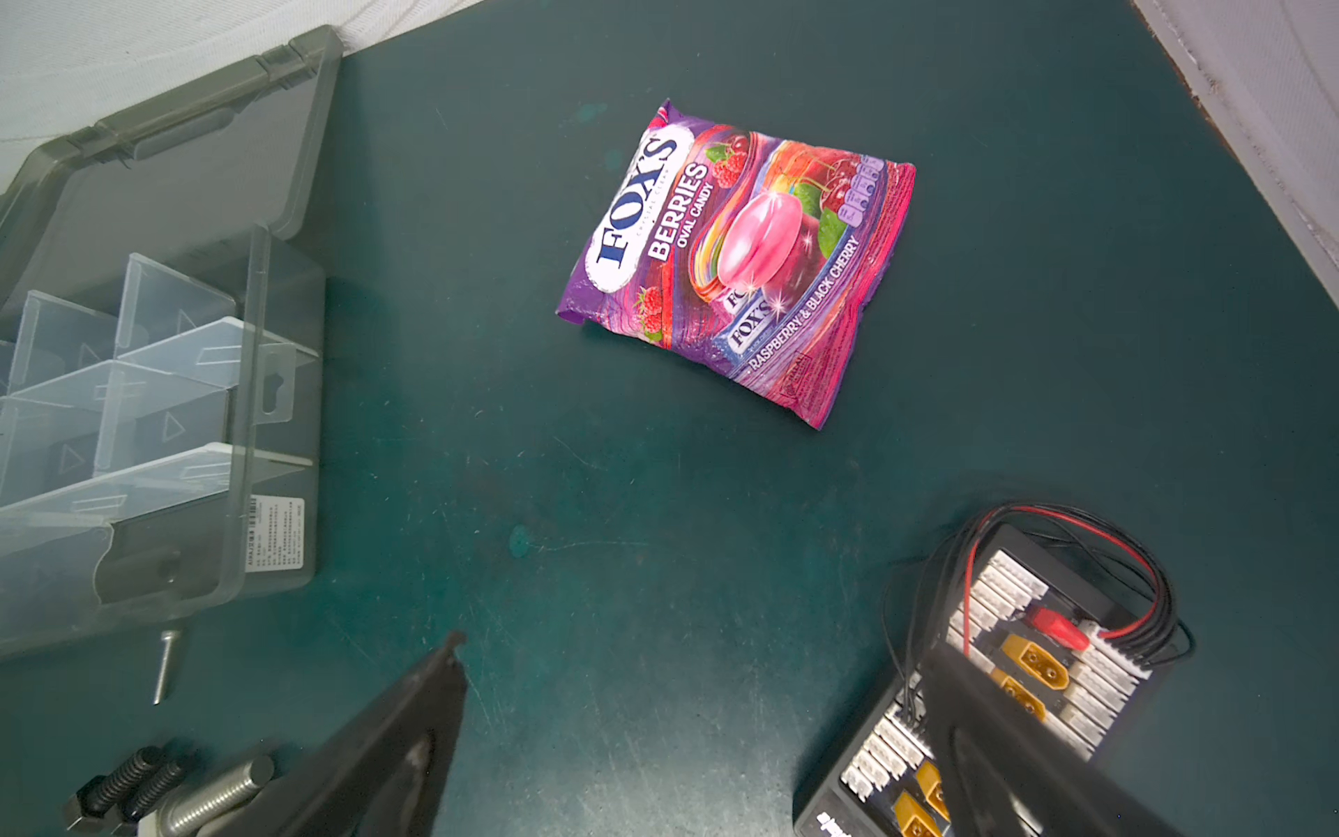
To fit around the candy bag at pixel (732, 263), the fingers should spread 0.142 m.
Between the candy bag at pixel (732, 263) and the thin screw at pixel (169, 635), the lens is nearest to the candy bag.
